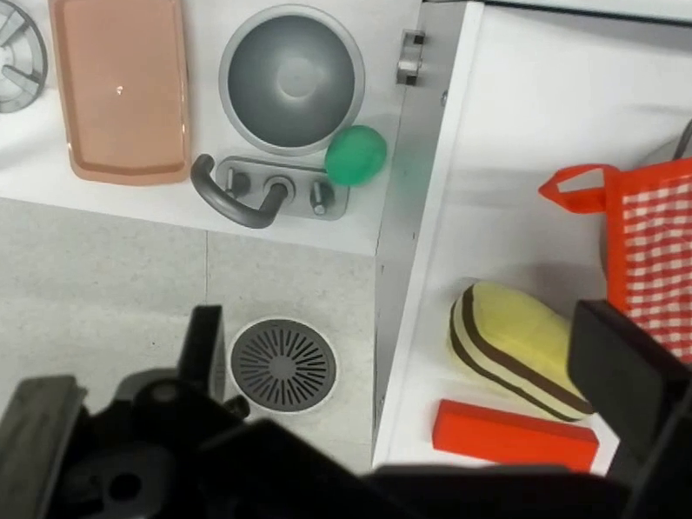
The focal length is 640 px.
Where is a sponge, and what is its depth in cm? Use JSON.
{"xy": [508, 335], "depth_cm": 32.3}
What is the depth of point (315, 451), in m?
0.091
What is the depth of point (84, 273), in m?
1.401
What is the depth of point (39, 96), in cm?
76.6
